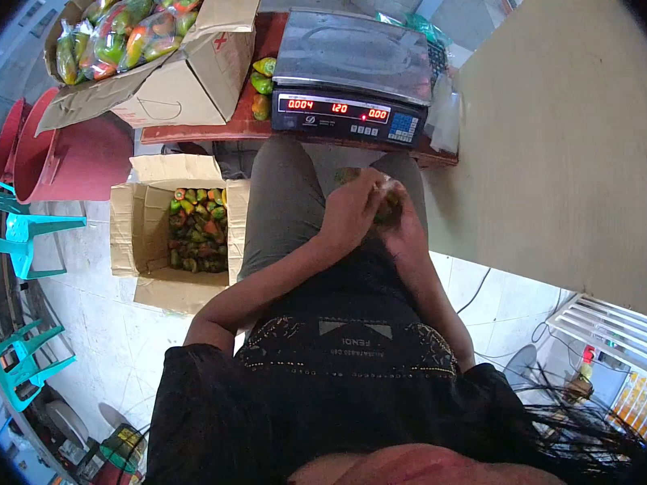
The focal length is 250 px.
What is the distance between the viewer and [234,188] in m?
0.61

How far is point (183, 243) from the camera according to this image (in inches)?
32.94

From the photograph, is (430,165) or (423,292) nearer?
(423,292)

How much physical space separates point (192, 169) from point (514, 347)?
1.87 metres

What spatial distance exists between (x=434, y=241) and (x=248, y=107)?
64.0 cm

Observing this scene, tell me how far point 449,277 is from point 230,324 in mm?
1000

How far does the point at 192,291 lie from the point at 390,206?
56.0 cm

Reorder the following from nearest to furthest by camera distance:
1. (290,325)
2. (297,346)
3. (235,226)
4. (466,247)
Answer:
(297,346) < (290,325) < (466,247) < (235,226)

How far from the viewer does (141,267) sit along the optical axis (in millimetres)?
659

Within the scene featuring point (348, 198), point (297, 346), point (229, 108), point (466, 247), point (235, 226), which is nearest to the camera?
point (297, 346)

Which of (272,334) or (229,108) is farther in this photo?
(229,108)

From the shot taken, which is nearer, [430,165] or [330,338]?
[330,338]

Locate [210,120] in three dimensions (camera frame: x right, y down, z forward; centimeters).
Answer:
(-25.8, -27.9, 47.6)

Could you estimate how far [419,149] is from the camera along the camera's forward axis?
0.56 m

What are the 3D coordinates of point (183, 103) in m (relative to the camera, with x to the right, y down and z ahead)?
(-0.272, -0.270, 0.373)

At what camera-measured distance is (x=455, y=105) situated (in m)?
0.53

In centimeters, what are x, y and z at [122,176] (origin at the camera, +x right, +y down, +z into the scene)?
(-94.9, -30.8, 85.9)

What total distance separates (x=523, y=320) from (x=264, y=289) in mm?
1578

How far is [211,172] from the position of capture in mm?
581

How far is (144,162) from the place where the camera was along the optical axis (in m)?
0.54

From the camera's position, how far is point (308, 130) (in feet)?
1.66

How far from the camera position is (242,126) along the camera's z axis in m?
0.52

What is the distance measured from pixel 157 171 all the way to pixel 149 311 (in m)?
0.71
